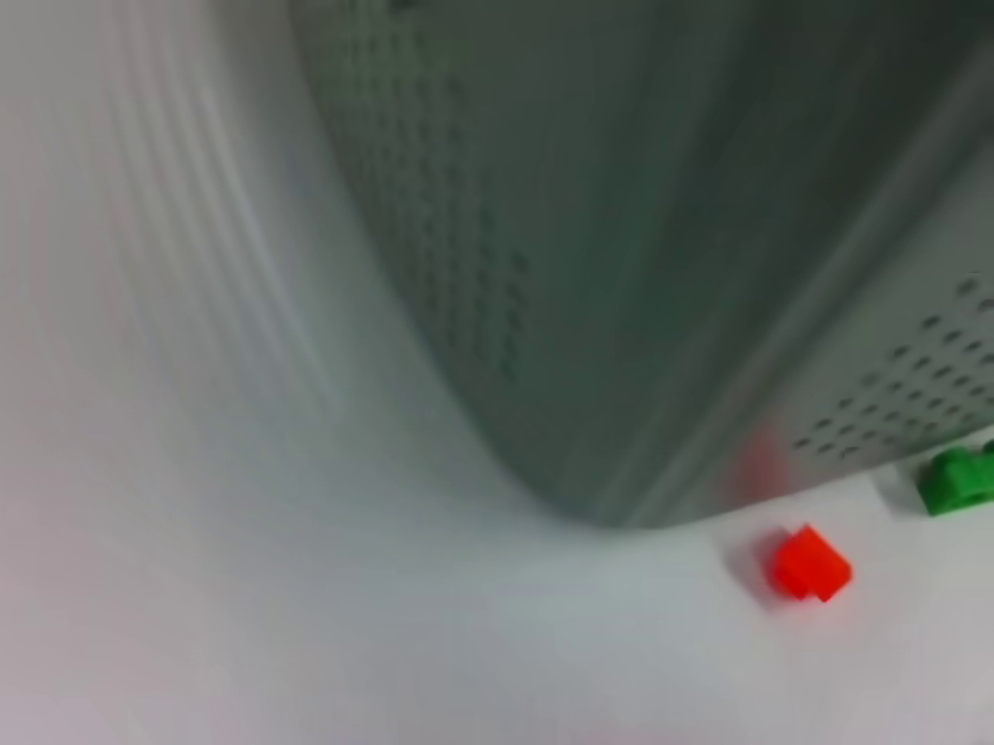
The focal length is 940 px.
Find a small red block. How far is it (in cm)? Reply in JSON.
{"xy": [805, 567], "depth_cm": 22.9}
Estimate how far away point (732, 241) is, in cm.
11.5
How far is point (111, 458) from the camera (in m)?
0.24
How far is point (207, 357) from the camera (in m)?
0.25
